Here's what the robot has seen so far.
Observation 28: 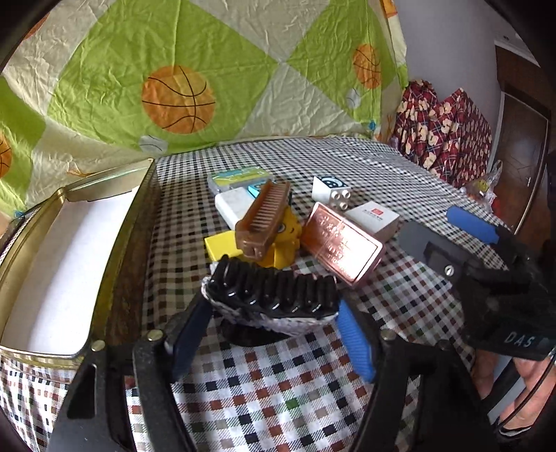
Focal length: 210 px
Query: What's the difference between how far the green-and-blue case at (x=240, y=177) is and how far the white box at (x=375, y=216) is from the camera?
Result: 6.0 cm.
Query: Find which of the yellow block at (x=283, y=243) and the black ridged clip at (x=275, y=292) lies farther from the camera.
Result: The yellow block.
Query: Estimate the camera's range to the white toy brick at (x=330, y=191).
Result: 22.9 cm.
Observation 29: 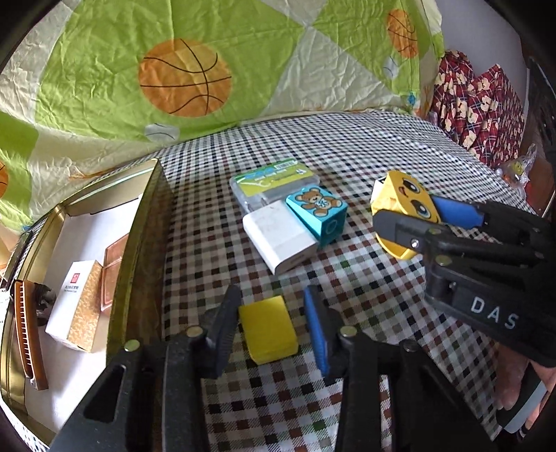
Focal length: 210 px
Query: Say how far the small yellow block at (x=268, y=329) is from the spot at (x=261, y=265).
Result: 6.3 cm.
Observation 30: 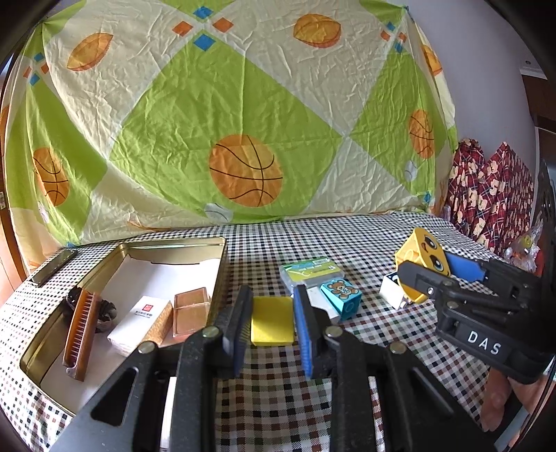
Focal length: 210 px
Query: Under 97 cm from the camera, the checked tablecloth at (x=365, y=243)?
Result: Yes.
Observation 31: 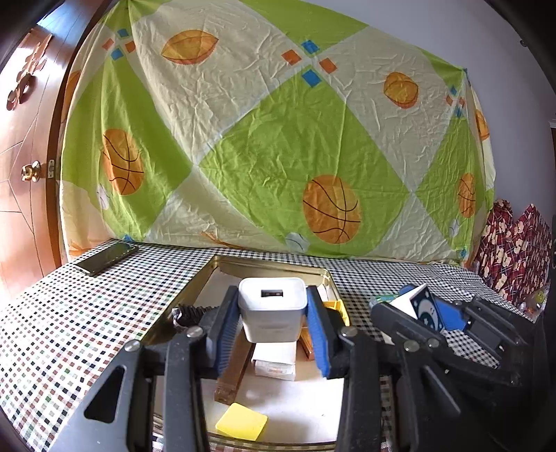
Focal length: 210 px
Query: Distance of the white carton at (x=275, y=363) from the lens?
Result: 17.0 cm.
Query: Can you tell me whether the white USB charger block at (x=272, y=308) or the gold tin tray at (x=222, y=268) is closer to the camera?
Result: The white USB charger block.
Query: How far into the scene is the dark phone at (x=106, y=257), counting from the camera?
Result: 35.0 cm.
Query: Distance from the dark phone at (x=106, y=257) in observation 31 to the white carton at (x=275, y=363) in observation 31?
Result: 40.4 cm.
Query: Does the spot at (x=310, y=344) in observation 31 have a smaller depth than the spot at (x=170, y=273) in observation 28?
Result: No.
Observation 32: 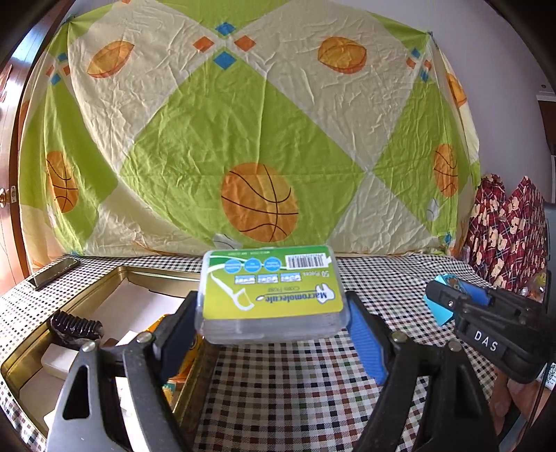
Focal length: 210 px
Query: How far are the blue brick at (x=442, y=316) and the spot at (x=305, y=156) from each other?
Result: 35.8 cm.
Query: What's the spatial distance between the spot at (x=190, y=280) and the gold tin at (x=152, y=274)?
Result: 6.9 cm.
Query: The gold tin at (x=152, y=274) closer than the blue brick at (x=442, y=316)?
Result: No.
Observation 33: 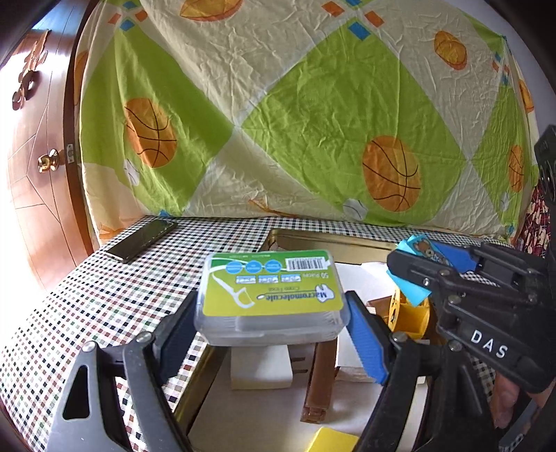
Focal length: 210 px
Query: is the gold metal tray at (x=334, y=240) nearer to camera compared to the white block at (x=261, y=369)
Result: No.
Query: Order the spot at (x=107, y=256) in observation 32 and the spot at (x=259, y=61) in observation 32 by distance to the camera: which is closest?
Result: The spot at (x=259, y=61) in observation 32.
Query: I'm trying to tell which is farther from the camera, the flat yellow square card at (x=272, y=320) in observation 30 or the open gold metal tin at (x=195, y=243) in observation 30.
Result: The open gold metal tin.
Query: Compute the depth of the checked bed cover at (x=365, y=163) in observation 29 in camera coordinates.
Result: 25.2 cm.
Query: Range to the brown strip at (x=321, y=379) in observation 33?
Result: 12.6 cm.
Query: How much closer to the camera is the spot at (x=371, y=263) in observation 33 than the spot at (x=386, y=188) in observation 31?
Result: 17.3 cm.
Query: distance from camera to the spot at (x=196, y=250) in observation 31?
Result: 48.0 cm.
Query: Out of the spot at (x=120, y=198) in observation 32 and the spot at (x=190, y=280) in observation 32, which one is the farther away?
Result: The spot at (x=120, y=198) in observation 32.
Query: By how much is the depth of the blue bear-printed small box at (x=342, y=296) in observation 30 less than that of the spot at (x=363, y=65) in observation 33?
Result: 6.1 cm.
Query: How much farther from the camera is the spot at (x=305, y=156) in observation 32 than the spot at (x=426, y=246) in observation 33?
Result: 27.1 cm.
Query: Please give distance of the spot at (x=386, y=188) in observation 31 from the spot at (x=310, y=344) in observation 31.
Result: 43.1 cm.
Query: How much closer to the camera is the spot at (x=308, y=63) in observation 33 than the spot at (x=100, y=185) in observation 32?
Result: 7.4 cm.
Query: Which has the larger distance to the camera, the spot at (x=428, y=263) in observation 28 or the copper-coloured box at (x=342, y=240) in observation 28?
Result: The copper-coloured box at (x=342, y=240) in observation 28.
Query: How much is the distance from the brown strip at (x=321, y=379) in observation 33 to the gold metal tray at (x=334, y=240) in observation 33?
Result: 20.9 cm.
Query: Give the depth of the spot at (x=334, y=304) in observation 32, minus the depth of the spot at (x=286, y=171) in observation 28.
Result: -24.1 cm.
